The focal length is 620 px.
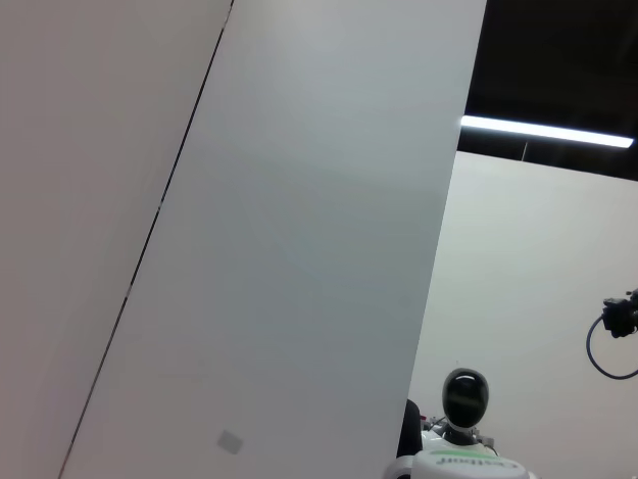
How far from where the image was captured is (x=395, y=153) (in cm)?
90.1

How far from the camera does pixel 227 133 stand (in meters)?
0.94

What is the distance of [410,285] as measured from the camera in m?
0.83

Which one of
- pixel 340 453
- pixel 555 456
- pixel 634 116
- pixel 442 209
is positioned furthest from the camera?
pixel 634 116

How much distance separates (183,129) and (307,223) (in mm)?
242

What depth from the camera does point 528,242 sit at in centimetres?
306.9

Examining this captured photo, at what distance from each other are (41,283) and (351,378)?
1.248 ft

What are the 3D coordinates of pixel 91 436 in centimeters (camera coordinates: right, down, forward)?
(-28.6, 24.8, 78.4)

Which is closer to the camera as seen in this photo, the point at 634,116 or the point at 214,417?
the point at 214,417

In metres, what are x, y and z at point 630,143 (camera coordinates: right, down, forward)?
(1.924, -0.594, 3.905)

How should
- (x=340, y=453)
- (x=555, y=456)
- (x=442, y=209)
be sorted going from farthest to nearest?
1. (x=555, y=456)
2. (x=442, y=209)
3. (x=340, y=453)

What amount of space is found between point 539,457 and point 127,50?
2507mm

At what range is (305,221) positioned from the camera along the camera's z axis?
2.856ft

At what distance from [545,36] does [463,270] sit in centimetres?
140.4

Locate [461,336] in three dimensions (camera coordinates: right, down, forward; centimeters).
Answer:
(66.2, 45.0, 289.2)

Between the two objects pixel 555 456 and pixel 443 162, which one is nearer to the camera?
pixel 443 162

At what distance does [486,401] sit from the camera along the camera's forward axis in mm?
2152

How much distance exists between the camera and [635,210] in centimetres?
310.5

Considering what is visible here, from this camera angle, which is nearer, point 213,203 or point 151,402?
point 151,402

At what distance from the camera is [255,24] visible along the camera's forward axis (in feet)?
3.31

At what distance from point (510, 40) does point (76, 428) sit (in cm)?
332.9

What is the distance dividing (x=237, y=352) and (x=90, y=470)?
22.6 cm

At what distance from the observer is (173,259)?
86.4cm
